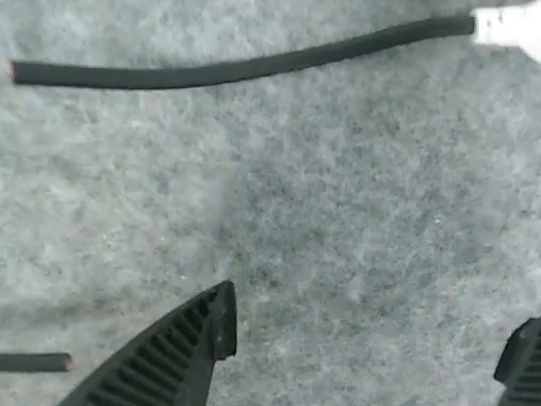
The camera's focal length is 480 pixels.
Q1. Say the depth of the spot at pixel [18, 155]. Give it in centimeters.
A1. 13.8 cm

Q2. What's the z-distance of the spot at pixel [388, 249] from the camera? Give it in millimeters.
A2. 148 mm

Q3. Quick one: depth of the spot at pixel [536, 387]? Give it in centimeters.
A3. 9.1 cm

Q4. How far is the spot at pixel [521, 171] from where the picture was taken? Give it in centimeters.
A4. 15.3 cm

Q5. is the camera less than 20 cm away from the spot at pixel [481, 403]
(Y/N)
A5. Y

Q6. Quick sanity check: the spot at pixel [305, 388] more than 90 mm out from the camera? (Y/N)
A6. Y

